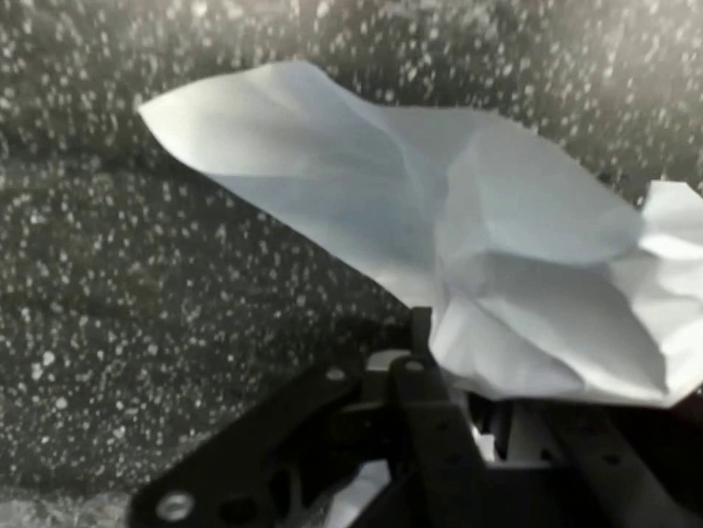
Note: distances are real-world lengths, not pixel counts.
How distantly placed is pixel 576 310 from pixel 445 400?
0.120 feet

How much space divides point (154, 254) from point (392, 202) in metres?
0.072

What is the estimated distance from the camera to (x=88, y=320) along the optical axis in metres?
0.166

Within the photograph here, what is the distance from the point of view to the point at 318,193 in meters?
0.152

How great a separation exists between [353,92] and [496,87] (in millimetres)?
39

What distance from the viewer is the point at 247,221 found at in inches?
6.15

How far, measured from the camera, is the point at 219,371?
0.174m

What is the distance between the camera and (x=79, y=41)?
0.451ft

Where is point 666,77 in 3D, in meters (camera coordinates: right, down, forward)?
(0.084, -0.050, 0.146)

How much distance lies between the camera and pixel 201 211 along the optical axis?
155 mm

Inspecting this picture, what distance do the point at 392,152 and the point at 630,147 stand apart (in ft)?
0.220

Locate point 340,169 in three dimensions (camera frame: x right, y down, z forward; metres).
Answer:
(-0.003, -0.026, 0.150)

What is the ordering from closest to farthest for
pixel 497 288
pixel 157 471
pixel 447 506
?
pixel 447 506, pixel 497 288, pixel 157 471

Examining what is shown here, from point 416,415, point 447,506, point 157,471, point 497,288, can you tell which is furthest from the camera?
point 157,471

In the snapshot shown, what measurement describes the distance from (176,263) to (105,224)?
23 mm

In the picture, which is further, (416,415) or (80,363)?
(80,363)

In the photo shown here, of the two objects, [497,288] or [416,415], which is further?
[497,288]

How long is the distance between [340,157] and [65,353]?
0.108 metres

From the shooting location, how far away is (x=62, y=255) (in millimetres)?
158

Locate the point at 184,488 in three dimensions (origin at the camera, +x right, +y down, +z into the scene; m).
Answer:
(-0.026, 0.035, 0.084)

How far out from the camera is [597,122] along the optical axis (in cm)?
14.9

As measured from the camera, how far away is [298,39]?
5.48 inches

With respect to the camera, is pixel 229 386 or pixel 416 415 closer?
pixel 416 415
